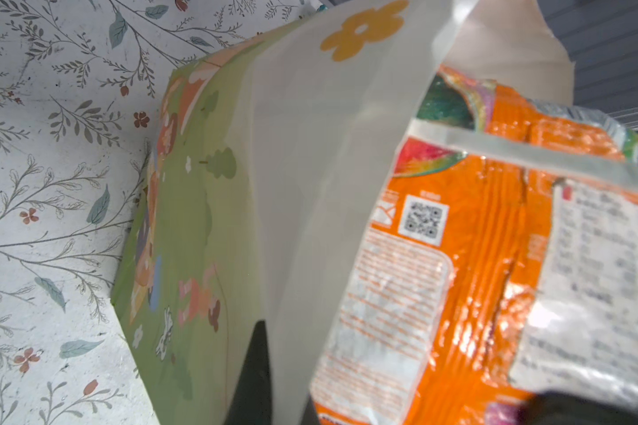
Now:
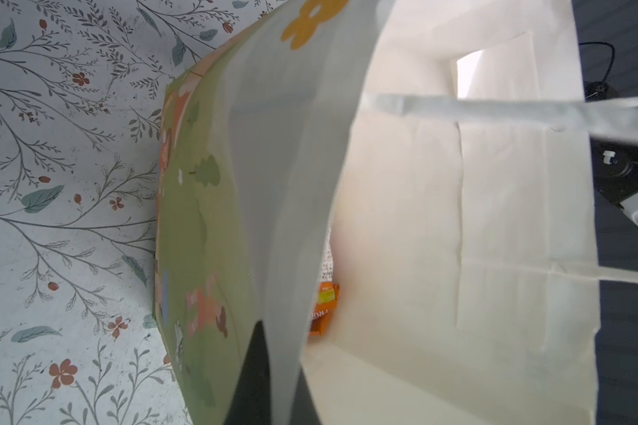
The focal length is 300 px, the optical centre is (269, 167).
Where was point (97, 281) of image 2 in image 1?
[1, 310]
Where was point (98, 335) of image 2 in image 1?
[1, 372]
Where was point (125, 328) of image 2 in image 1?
[36, 361]
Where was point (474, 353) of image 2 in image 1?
hidden
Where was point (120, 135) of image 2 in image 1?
[36, 132]
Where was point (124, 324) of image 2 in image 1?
[36, 356]
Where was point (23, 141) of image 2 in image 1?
out of view
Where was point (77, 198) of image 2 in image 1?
out of view
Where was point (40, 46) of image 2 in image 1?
out of view
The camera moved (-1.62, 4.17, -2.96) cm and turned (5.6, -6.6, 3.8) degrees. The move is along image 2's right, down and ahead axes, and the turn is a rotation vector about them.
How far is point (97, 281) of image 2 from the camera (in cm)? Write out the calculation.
Same point in image 1: (1, 310)
Lens distortion: small, but non-square pixels can throw off triangulation
Depth ≈ 26.8 cm
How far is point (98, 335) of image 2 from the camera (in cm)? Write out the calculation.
Same point in image 1: (1, 372)
Lens distortion: small, but non-square pixels can throw off triangulation
Depth ≈ 25.8 cm
